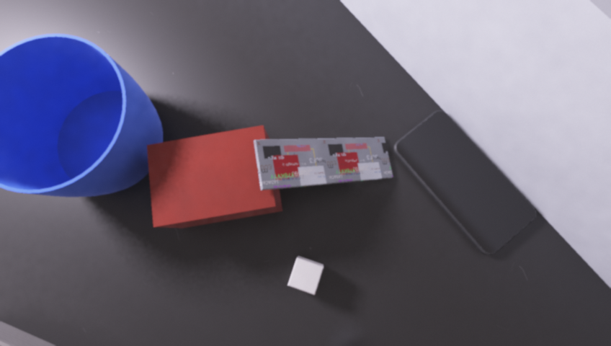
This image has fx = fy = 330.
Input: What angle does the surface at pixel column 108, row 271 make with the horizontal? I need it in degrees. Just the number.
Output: 0
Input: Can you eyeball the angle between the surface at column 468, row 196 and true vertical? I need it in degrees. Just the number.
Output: 90
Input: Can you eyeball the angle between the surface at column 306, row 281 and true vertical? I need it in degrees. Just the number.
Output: 90
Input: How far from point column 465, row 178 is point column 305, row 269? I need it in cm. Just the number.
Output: 18.9
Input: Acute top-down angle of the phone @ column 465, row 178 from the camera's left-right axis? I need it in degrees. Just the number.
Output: 52
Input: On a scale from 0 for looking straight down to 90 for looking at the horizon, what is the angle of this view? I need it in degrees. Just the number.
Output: 10
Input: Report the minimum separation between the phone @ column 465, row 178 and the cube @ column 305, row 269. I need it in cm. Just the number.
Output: 13.3
